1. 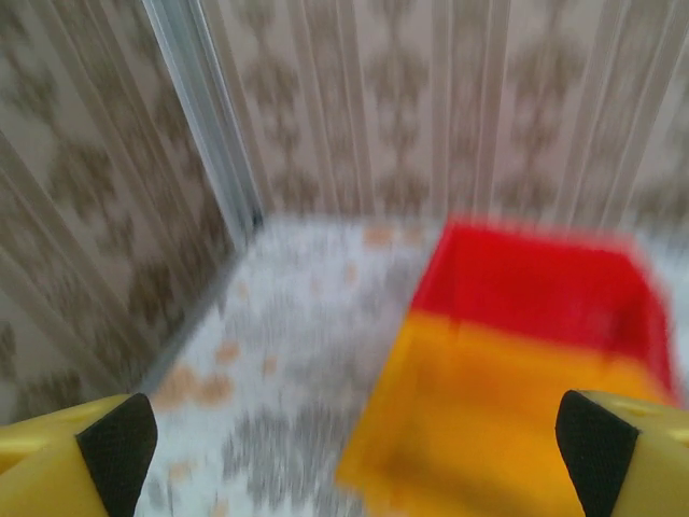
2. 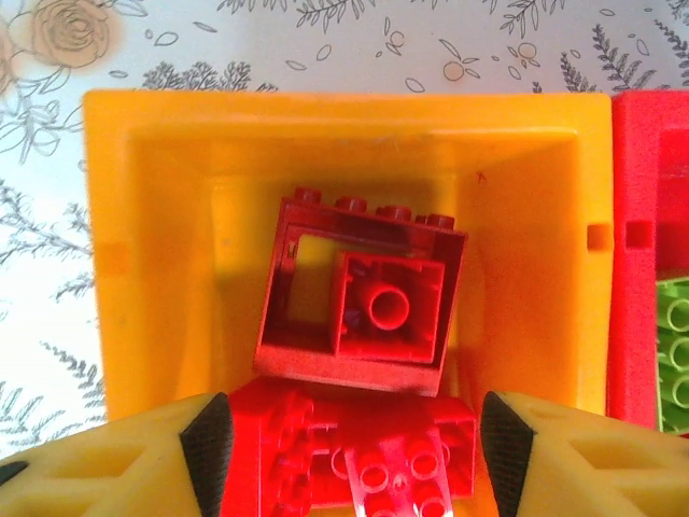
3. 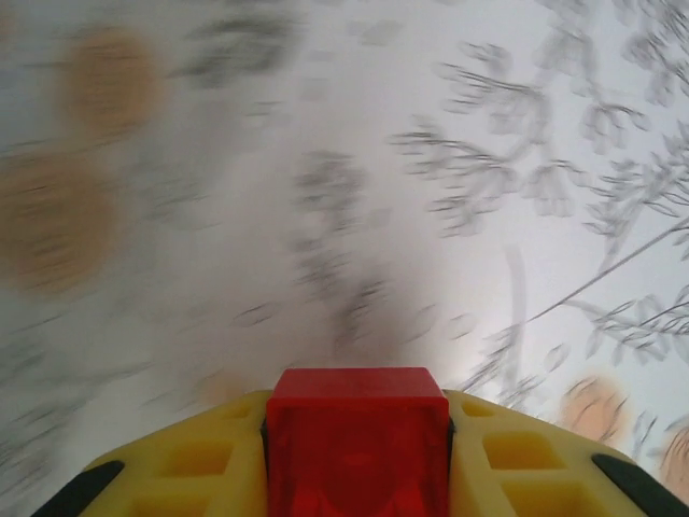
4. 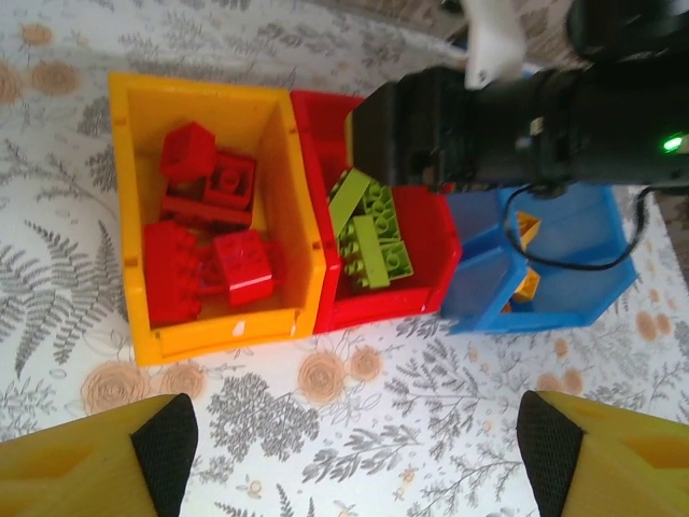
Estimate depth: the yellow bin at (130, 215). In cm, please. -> Roughly 23.8 cm from the viewpoint.
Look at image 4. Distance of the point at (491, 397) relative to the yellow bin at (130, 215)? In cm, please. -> I get 35.2 cm.
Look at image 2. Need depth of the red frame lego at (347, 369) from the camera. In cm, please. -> Maybe 13.9 cm.
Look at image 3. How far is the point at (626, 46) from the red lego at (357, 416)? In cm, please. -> It's about 12.4 cm.
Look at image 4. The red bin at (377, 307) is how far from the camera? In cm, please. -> That's 33.5 cm.
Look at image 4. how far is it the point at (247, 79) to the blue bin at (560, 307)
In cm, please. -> It comes to 38.7 cm.
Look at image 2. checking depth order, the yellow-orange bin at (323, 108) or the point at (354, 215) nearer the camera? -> The yellow-orange bin at (323, 108) is closest.
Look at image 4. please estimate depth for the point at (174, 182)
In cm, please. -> It's roughly 30.3 cm from the lens.
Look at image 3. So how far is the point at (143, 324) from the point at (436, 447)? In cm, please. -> I get 8.4 cm.
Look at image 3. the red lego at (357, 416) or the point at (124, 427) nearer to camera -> The closer one is the red lego at (357, 416).
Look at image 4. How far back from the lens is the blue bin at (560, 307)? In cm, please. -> 43.5 cm from the camera.
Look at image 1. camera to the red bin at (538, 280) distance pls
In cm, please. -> The red bin at (538, 280) sits about 36.6 cm away.
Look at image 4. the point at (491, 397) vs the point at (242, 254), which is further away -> The point at (491, 397) is more distant.
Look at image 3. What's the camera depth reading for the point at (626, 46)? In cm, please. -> 11.7 cm from the camera.
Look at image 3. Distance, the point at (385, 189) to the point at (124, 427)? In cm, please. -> They're about 9.8 cm apart.
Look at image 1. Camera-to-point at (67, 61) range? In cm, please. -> The depth is 33.6 cm.
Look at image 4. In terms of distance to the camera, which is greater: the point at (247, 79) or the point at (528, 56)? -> It would be the point at (528, 56).
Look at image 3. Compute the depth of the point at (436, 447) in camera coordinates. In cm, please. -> Maybe 7.2 cm.
